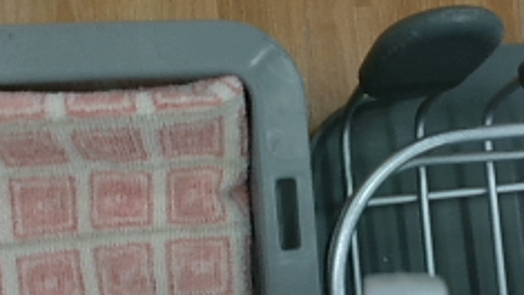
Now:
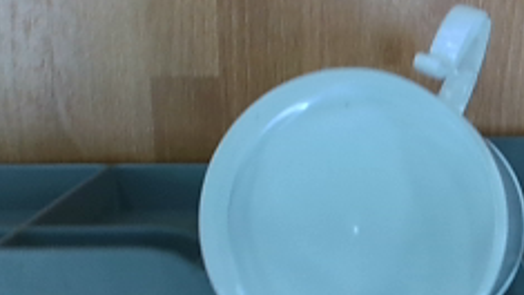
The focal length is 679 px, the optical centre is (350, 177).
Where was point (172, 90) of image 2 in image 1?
hidden
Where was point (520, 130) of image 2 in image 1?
hidden
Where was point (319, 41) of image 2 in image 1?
out of view
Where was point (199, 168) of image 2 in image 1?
hidden
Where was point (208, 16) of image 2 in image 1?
out of view
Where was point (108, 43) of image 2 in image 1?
out of view
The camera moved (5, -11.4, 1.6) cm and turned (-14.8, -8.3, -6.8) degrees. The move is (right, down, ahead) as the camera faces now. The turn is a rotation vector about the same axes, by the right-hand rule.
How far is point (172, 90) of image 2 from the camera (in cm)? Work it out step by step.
In image 1: hidden, so can't triangulate
Depth: about 27.3 cm
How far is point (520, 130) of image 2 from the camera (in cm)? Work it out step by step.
In image 1: hidden, so can't triangulate
Depth: about 28.6 cm
